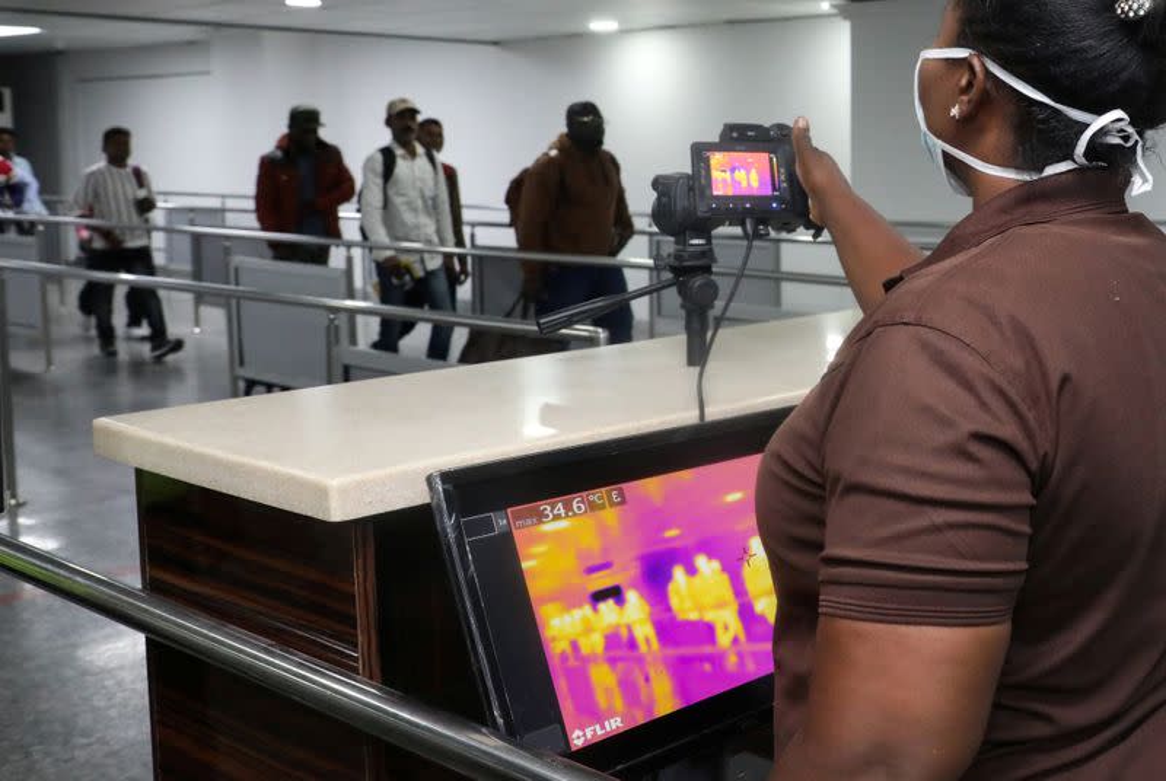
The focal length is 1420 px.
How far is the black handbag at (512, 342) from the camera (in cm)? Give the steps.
Opposite edges: (458, 359), (568, 343)
Real size ≈ 34.6 cm
Size in pixels = √((568 − 458)² + (359 − 343)²) = 111 px
Depth = focal length × real size ÷ size in pixels = 1420 × 34.6 ÷ 111 = 442.6 cm
